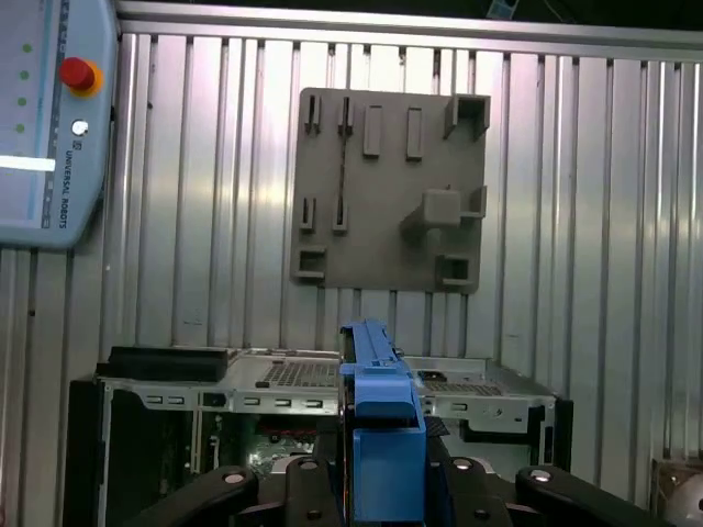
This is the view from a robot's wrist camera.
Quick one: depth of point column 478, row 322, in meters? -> 0.487 m.
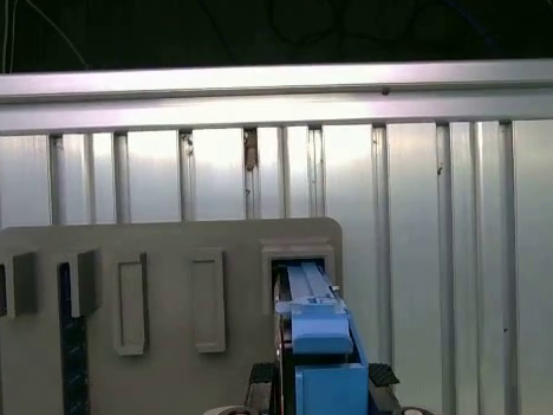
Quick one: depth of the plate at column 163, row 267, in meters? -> 0.281 m.
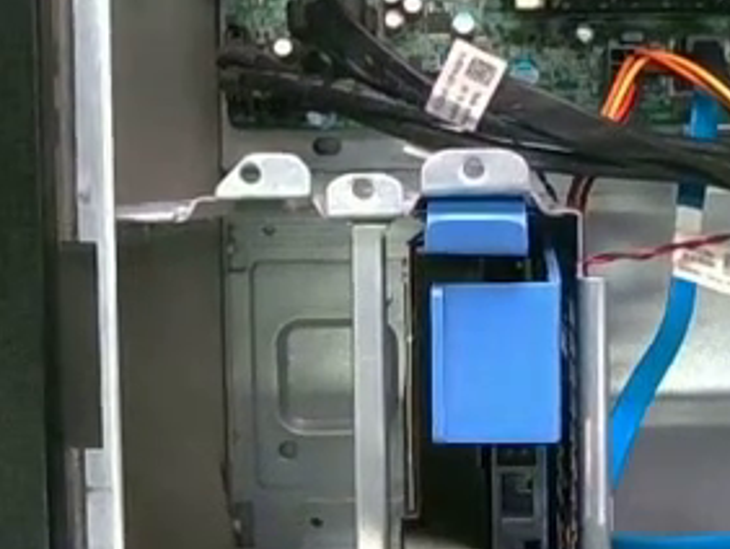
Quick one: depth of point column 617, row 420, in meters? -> 0.255 m.
